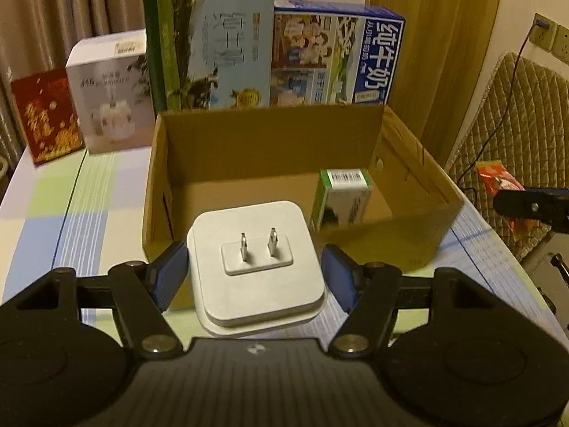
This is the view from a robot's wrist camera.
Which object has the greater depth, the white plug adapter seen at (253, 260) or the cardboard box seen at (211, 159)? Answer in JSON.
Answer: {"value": "cardboard box"}
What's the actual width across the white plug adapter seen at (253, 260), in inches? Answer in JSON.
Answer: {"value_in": 2.1}
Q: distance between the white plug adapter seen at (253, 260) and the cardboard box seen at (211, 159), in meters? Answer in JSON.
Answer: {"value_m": 0.348}
